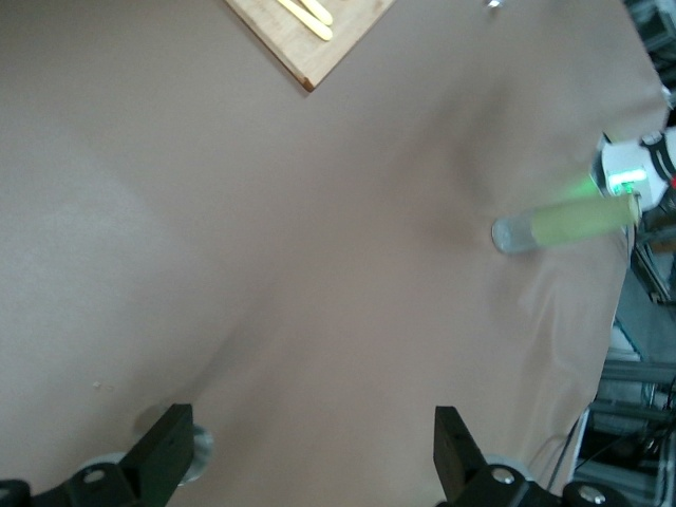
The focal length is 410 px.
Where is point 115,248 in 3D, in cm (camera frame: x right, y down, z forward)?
(-23.6, -1.0, 42.4)

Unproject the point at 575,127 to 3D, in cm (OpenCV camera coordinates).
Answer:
(59.1, -33.1, 102.8)

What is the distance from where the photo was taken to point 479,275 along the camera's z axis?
740mm

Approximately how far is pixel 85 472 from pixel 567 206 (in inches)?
28.52

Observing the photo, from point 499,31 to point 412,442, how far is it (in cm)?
86.2

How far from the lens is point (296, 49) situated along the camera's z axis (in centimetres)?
56.4

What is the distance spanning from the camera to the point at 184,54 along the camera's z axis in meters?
0.493

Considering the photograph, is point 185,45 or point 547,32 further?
point 547,32

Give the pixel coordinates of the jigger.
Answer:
[200, 450]

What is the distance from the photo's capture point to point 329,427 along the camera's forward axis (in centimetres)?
53.0

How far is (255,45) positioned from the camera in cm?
54.9

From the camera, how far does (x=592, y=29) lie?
1.176 metres

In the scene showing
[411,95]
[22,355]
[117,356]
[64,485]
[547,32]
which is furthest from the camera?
[547,32]

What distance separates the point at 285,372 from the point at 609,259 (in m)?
0.924

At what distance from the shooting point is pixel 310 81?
57.1cm

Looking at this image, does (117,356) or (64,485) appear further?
(117,356)

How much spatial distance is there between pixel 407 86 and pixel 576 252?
1.865 feet

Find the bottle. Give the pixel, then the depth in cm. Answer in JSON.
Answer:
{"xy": [559, 223], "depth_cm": 67.0}

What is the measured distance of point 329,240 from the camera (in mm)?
572
